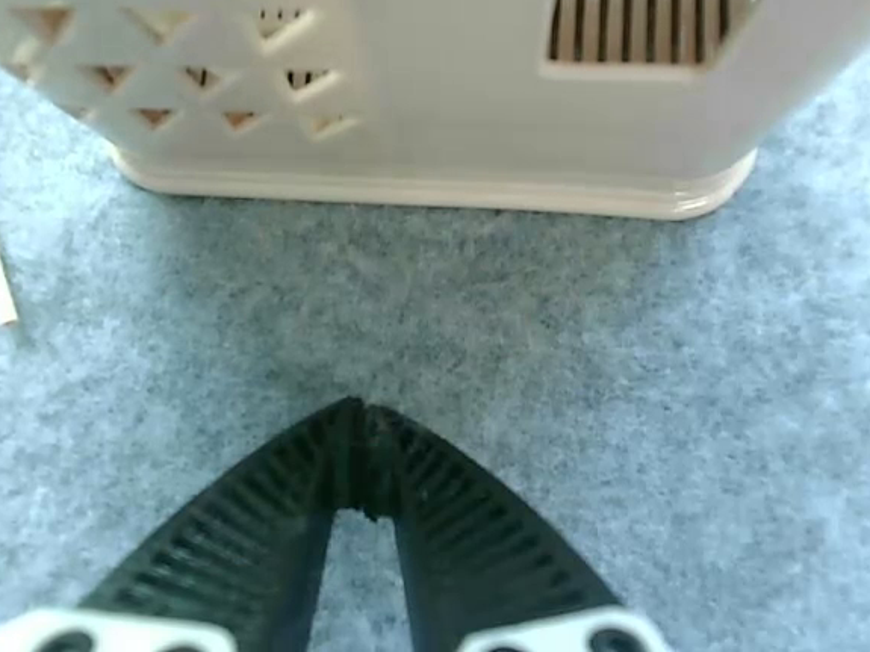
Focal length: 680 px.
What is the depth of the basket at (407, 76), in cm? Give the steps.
True size: about 12.4 cm
Edges: (8, 72), (838, 72)
Apparent size = 838 - 8 = 830 px
Distance = focal length * true size / apparent size = 680 * 12.4 / 830 = 10.2 cm
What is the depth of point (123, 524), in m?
0.143
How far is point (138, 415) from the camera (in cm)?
14.7
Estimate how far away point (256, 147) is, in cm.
13.3
